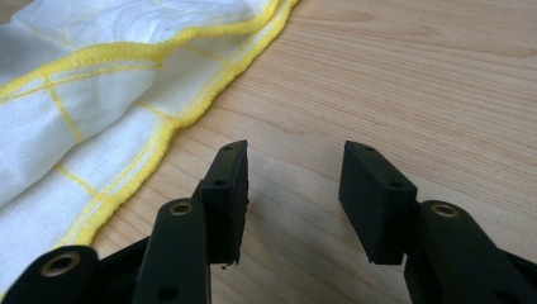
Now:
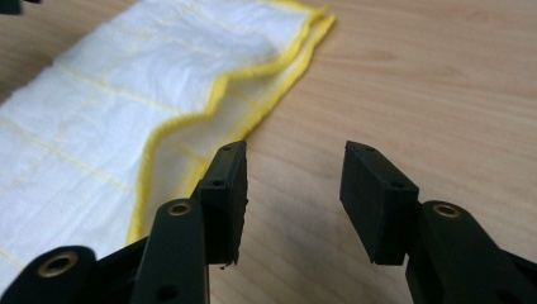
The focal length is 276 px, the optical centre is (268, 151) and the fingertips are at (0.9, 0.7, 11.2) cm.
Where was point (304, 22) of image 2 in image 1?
out of view
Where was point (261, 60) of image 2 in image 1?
[234, 18]
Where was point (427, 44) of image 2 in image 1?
[405, 5]
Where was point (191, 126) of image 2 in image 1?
[159, 82]
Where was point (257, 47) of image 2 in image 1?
[231, 5]
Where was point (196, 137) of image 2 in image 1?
[165, 94]
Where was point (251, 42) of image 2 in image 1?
[225, 1]
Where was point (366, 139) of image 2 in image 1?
[341, 97]
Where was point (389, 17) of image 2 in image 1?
out of view
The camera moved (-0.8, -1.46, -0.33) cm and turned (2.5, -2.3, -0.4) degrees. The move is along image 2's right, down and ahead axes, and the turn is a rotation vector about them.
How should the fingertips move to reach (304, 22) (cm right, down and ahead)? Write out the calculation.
Match in image 1: out of view, so can't triangulate
Depth by eye ≈ 18.6 cm
Right of the camera = (x − centre x) × depth ÷ focal length = (304 − 268) × 18.6 ÷ 276 = 2.4 cm
Down from the camera = (y − centre y) × depth ÷ focal length = (22 − 151) × 18.6 ÷ 276 = -8.7 cm
Offset = (right, down, depth) − fingertips = (2.4, -8.7, 18.6) − (0.9, 0.7, 11.2) = (1.5, -9.4, 7.4) cm
Would the fingertips close on that exact spot? no
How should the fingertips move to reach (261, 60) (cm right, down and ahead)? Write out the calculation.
Match in image 1: (234, 18)
Lens distortion: small
Without the rotation = (234, 18) rotated by (-2.5, 2.3, 0.4) degrees = (247, 33)
Parallax in y = 33 − 60 = -27 px
Pixels from centre = 33 − 151 = -118 px
Depth = (focal length × move down − pixels from centre × move ahead) ÷ parallax = (276 × (-1.46) − (-118) × (-0.33)) ÷ (-27) = (-402.96 − 38.94) ÷ (-27) = -441.9 ÷ (-27) = 16.4 cm
Right of the camera = (x − centre x) × depth ÷ focal length = (261 − 268) × 16.4 ÷ 276 = -0.4 cm
Down from the camera = (y − centre y) × depth ÷ focal length = (60 − 151) × 16.4 ÷ 276 = -5.4 cm
Offset = (right, down, depth) − fingertips = (-0.4, -5.4, 16.4) − (0.9, 0.7, 11.2) = (-1.3, -6.1, 5.2) cm
Would the fingertips close on that exact spot? no
